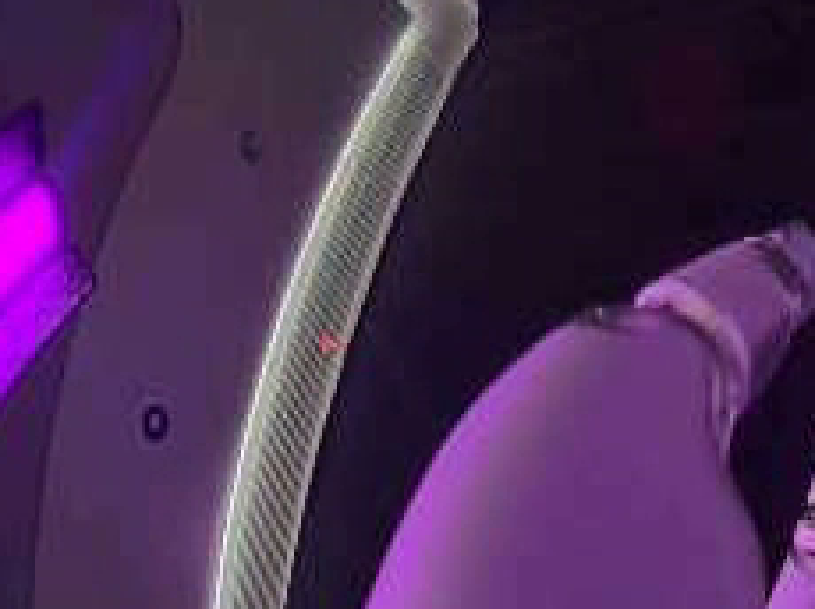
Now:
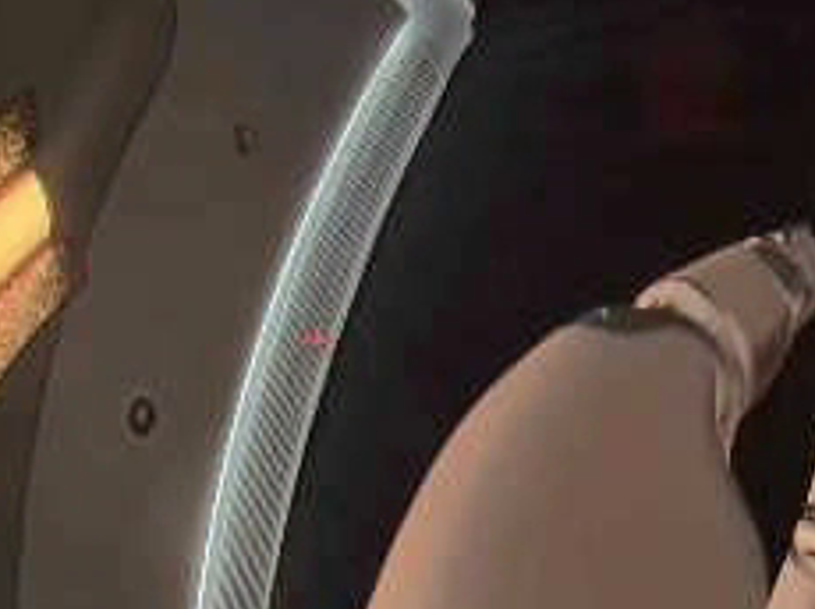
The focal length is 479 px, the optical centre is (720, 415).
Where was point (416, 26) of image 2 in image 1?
[420, 28]
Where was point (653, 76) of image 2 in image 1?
[656, 71]
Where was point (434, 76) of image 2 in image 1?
[438, 78]
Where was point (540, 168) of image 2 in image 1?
[545, 166]
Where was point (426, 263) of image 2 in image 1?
[433, 265]
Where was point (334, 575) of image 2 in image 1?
[346, 578]
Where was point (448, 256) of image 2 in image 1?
[454, 258]
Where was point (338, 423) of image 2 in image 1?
[348, 426]
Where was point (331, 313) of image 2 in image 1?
[339, 317]
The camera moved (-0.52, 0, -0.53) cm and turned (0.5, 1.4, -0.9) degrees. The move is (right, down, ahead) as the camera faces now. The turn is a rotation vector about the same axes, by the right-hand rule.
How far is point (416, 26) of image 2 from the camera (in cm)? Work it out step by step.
Match in image 1: (420, 28)
Lens distortion: too large to triangulate
Estimated depth ≈ 120.0 cm
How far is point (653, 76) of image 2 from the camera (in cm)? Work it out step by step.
Match in image 1: (656, 71)
Lens distortion: too large to triangulate
Estimated depth ≈ 92.3 cm
